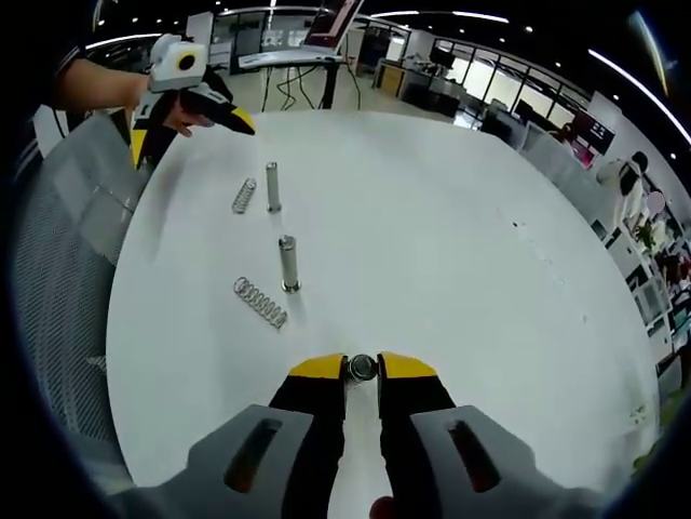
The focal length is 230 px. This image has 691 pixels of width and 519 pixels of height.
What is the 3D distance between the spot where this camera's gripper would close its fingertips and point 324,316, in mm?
62

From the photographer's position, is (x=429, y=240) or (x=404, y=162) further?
(x=404, y=162)

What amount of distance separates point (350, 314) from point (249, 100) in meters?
3.550

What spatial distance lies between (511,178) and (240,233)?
2.063 ft

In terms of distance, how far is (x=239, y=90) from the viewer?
275.3 cm

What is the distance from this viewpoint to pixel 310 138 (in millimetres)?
383

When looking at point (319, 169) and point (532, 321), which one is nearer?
point (532, 321)

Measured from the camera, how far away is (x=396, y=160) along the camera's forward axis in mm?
377

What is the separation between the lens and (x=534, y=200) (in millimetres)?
445

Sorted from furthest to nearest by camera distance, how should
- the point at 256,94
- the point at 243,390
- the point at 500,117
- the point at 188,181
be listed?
the point at 500,117
the point at 256,94
the point at 188,181
the point at 243,390

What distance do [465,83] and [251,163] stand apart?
569.3 centimetres

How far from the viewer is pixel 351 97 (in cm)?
315.4

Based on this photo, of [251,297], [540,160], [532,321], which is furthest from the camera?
[540,160]

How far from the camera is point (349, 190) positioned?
29.1 cm

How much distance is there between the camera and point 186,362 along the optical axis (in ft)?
0.421

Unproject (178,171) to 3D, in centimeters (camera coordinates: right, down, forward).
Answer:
(-28.8, -14.0, 27.4)

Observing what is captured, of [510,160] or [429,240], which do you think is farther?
[510,160]

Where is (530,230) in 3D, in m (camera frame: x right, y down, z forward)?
(0.332, -0.049, 0.336)

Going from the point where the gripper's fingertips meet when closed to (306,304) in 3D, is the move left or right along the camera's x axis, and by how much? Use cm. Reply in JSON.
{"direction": "left", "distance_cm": 4.4}

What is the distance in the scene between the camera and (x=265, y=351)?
0.152 meters

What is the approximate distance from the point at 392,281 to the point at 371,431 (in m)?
0.134

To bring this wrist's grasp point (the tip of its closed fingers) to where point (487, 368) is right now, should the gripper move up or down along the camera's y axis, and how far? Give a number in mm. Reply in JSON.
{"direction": "down", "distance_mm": 40}

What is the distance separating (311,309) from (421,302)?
0.326ft

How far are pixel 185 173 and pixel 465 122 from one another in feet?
16.645

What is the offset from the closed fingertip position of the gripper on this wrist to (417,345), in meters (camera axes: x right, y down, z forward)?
(0.048, 0.011, 0.050)

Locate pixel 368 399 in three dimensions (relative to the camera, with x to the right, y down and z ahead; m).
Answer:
(0.010, 0.102, 0.142)

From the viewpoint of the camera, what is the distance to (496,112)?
3.152 meters
